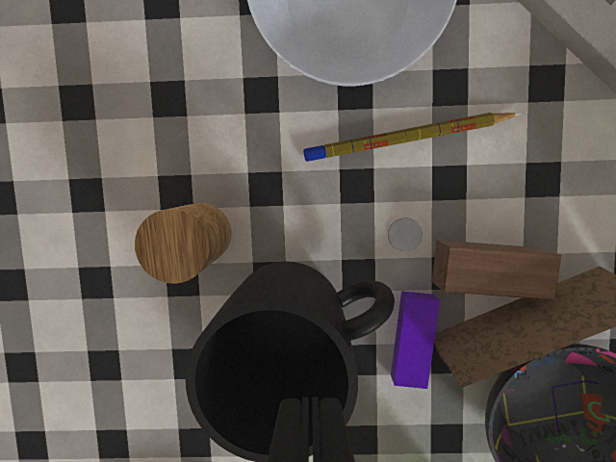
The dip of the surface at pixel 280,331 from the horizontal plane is 0°.
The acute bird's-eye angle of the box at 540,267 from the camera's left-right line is 4°.
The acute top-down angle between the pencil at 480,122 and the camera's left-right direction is 11°.
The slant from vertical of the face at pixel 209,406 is 0°.
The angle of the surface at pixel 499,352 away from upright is 13°.
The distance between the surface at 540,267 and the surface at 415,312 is 7.8 centimetres.
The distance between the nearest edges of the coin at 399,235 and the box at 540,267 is 1.0 centimetres.
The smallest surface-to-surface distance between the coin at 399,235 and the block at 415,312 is 2.7 centimetres.
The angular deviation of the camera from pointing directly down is 8°.
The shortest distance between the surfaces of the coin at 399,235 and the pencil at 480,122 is 4.7 centimetres.
